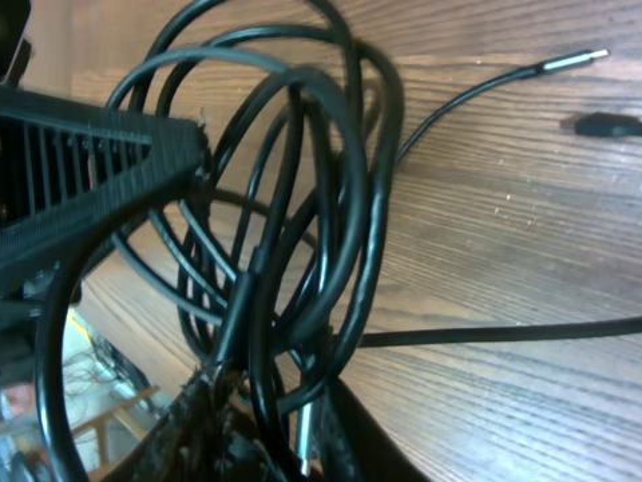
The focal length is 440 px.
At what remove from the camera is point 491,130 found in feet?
0.937

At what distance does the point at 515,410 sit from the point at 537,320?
63 millimetres

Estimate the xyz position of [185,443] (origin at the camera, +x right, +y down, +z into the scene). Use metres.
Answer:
(-0.020, 0.030, 0.062)

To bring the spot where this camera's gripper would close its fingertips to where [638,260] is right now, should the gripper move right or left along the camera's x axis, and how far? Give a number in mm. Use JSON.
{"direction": "right", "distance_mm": 178}

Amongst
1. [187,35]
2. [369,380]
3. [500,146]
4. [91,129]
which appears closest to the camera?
[91,129]

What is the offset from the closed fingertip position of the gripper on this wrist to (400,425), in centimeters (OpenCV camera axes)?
(7.2, 11.2, 25.8)

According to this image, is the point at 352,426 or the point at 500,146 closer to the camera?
the point at 352,426

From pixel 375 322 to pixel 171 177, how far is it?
0.846ft

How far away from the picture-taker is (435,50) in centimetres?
30.2

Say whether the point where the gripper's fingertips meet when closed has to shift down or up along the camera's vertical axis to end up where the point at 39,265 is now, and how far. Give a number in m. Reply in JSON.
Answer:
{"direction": "up", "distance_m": 0.027}

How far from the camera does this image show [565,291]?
270 millimetres

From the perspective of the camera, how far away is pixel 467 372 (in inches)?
12.29

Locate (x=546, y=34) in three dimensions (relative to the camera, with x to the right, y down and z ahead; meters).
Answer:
(0.129, -0.119, 0.261)

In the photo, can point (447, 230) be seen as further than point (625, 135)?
Yes

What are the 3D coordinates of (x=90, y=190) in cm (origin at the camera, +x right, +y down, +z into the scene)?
(-6.8, -1.5, 12.2)

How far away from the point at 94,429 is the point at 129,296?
1.934 meters

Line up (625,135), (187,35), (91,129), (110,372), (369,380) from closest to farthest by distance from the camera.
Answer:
(91,129) → (625,135) → (369,380) → (187,35) → (110,372)

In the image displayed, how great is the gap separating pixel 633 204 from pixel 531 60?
9.8cm

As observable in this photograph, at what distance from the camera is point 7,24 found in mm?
157

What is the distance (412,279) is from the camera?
1.086 feet

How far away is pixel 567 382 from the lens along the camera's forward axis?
10.81 inches

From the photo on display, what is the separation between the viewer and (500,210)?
0.287 meters

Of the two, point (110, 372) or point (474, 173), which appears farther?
point (110, 372)

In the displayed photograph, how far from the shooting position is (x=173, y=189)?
0.132 meters

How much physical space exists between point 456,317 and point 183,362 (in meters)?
0.376

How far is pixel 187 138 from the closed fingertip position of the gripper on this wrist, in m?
0.083

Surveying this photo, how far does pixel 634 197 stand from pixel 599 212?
0.055 ft
